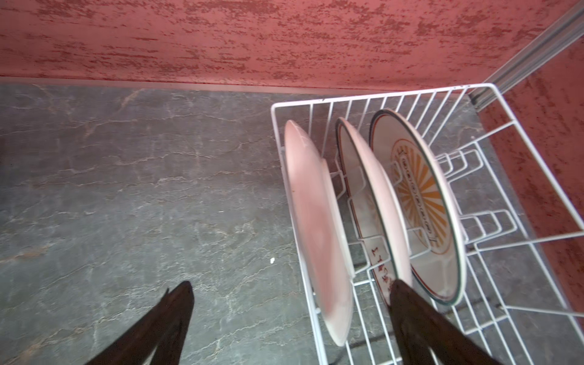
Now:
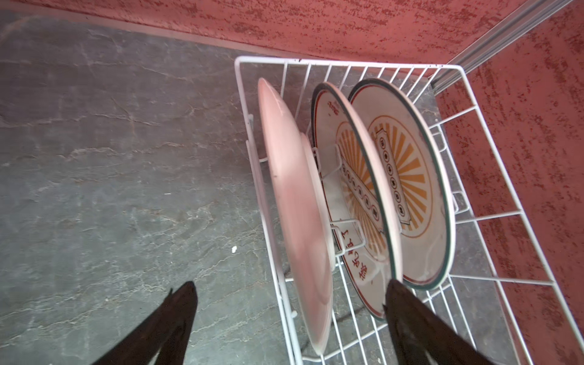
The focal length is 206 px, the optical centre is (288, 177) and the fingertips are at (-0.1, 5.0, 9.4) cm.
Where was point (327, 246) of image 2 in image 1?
[341, 251]
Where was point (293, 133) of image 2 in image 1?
[313, 160]
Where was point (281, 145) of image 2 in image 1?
[299, 169]
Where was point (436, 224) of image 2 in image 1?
[451, 236]
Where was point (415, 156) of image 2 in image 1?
[430, 174]
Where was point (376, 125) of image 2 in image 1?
[397, 147]
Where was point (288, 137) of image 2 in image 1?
[307, 163]
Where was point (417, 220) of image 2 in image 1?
[441, 235]
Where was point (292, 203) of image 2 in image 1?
[307, 210]
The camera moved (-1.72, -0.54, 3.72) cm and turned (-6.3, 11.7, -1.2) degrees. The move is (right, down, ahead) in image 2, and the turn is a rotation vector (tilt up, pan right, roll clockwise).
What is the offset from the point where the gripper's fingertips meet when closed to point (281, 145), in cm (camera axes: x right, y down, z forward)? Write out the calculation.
Match in image 1: (299, 169)
Lens distortion: small
Without the rotation = (299, 169) rotated by (6.3, -11.7, 1.2) degrees = (257, 146)
Shift in x = 257 − 281 = -24 px
Pixels from centre = 257 − 288 = -31 px
Depth = (focal length × move right − pixels from centre × move ahead) ÷ shift = (206 × (-1.72) − (-31) × 3.72) ÷ (-24) = (-354.32 − (-115.32)) ÷ (-24) = -239 ÷ (-24) = 10.0 cm
Right of the camera = (x − centre x) × depth ÷ focal length = (281 − 288) × 10.0 ÷ 206 = -0.3 cm
Down from the camera = (y − centre y) × depth ÷ focal length = (145 − 177) × 10.0 ÷ 206 = -1.6 cm
From the fingertips = (right, down, depth) − fingertips = (-0.3, -1.6, 10.0) − (-0.1, 5.0, 9.4) = (-0.2, -6.6, 0.6) cm
Between the fingers? no
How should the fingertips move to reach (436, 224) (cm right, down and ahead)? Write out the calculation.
Match in image 1: (451, 236)
Lens distortion: small
Without the rotation = (451, 236) rotated by (6.3, -11.7, 1.2) degrees = (388, 209)
Shift in x = 388 − 436 = -48 px
Pixels from centre = 388 − 288 = 100 px
Depth = (focal length × move right − pixels from centre × move ahead) ÷ shift = (206 × (-1.72) − 100 × 3.72) ÷ (-48) = (-354.32 − 372) ÷ (-48) = -726.32 ÷ (-48) = 15.1 cm
Right of the camera ≈ 10.9 cm
Down from the camera ≈ 3.2 cm
From the fingertips = (right, down, depth) − fingertips = (10.9, 3.2, 15.1) − (-0.1, 5.0, 9.4) = (11.0, -1.8, 5.7) cm
Between the fingers? no
